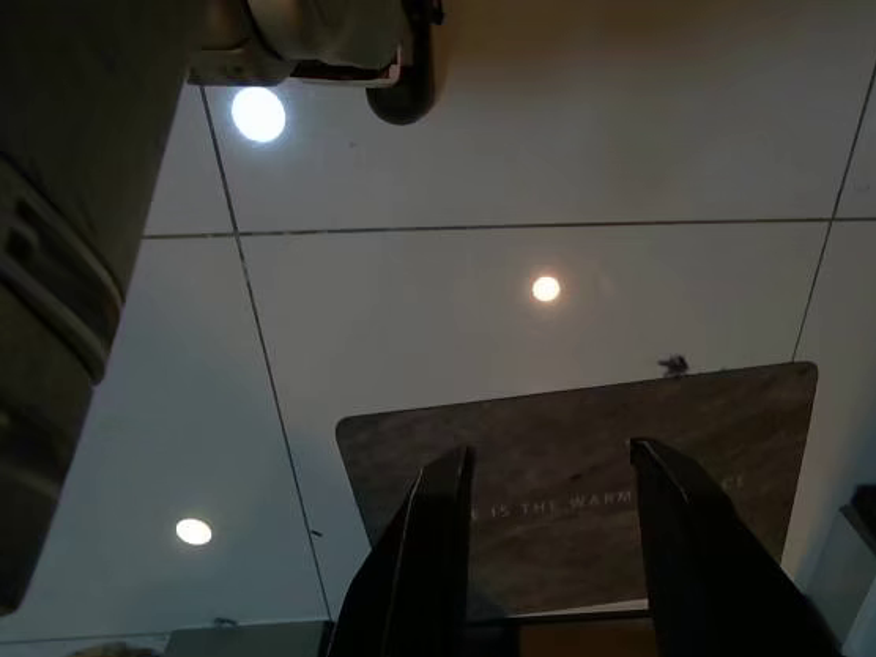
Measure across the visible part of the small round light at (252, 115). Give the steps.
Actual span ≈ 4.6 cm
Endpoints: (232, 115), (284, 115)
Span in pixels = 284 - 232 = 52 px
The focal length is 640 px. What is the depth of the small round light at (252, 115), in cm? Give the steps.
Depth = focal length · actual span / span in pixels = 640 · 4.6 / 52 = 56.6 cm
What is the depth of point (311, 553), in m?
0.852
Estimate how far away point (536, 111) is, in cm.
56.6
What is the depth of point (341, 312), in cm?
66.6
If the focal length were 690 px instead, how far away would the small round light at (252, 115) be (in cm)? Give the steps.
Depth = focal length · actual span / span in pixels = 690 · 4.6 / 52 = 61.0 cm
